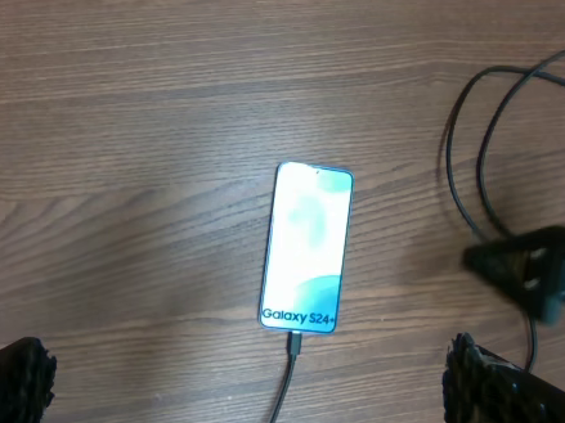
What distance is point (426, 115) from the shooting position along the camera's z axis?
44.3 cm

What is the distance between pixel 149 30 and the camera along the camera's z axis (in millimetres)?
386

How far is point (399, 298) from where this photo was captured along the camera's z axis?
16.93 inches

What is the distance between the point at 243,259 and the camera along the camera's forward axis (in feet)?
1.304

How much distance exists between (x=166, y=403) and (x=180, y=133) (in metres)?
0.252

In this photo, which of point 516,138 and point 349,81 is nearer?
point 349,81

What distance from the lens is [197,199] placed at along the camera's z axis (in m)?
0.390

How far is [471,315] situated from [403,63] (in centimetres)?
27.1

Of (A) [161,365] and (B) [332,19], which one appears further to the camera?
(B) [332,19]

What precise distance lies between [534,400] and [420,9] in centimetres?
45.7

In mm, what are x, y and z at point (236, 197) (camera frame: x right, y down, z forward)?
(-45, -13, 398)

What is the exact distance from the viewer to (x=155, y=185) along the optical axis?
0.382m

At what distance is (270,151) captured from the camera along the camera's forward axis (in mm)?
407

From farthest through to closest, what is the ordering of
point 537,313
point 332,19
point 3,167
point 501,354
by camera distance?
point 501,354
point 332,19
point 3,167
point 537,313

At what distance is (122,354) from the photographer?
1.217 feet

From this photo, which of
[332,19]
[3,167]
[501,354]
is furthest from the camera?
[501,354]

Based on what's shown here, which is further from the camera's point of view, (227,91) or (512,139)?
(512,139)

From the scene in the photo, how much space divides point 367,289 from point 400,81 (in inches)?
8.48

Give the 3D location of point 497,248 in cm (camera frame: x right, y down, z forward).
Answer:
(16.1, 2.8, 32.4)

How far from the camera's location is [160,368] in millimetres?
378

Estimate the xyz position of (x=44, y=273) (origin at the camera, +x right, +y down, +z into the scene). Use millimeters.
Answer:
(-213, 55, 359)

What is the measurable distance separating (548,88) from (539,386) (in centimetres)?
49.9

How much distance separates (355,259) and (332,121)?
0.139 metres
